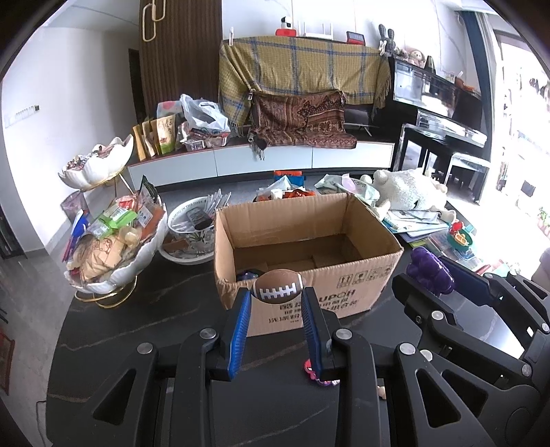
Is it the open cardboard box at pixel (358, 296) or the spot at pixel (376, 164) that's farther from the camera?
the spot at pixel (376, 164)
Depth reading at the dark worktop at pixel (113, 330) (inches)?
approx. 11.8 inches
Which is closer: the spot at pixel (385, 312), the spot at pixel (416, 100)?
the spot at pixel (385, 312)
I need to know which of the small toy football at pixel (278, 286) and the spot at pixel (352, 209) is farther from the camera.
the spot at pixel (352, 209)
